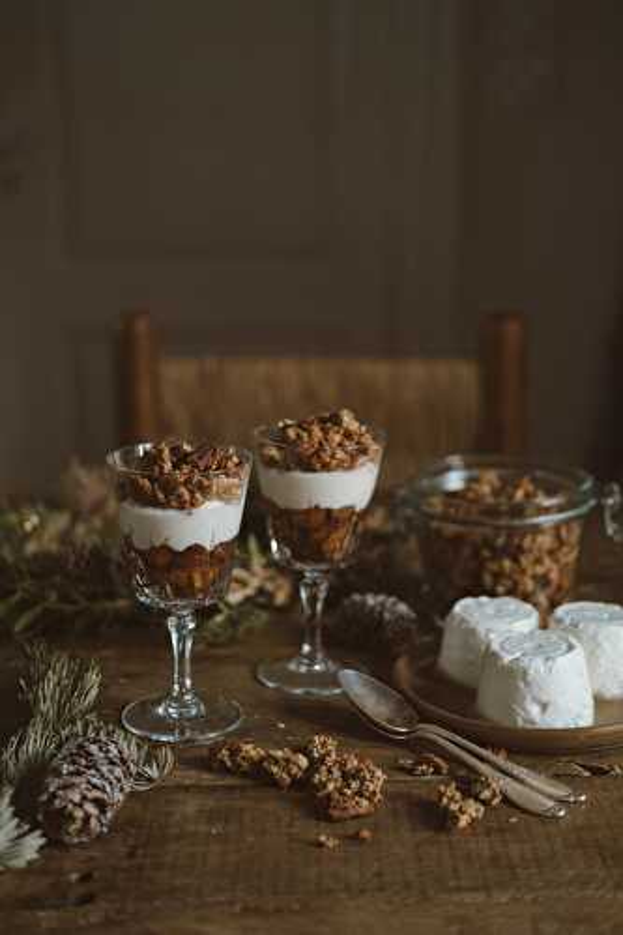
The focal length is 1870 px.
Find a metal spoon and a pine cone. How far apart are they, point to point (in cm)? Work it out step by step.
Metal spoon: pixel (410, 728), depth ≈ 93.0 cm
Pine cone: pixel (85, 790), depth ≈ 83.2 cm
Gap in the image plane ≈ 15.1 cm
Depth gap = 93.0 - 83.2 = 9.8 cm
Straight-line distance = sqrt(gap in the image plane^2 + depth gap^2) = sqrt(15.1^2 + 9.8^2) = 18.0 cm
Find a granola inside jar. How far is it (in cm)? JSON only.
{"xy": [498, 528], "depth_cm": 106.9}
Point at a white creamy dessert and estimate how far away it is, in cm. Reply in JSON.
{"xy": [180, 524], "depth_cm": 92.9}
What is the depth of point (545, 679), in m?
0.916
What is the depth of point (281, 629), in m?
1.098
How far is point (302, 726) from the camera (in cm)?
95.7
